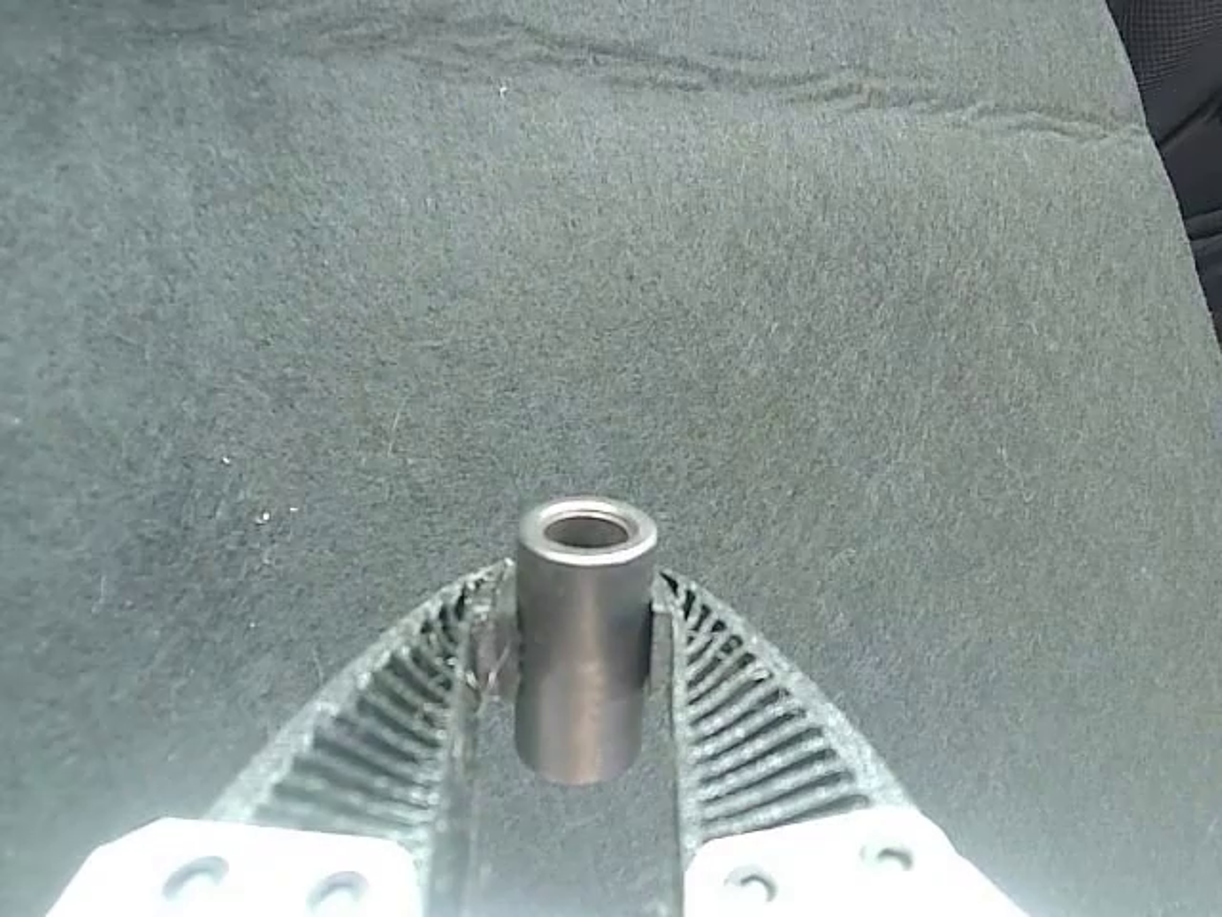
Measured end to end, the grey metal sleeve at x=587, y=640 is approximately 0.042 m.
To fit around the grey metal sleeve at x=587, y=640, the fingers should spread 0.019 m.
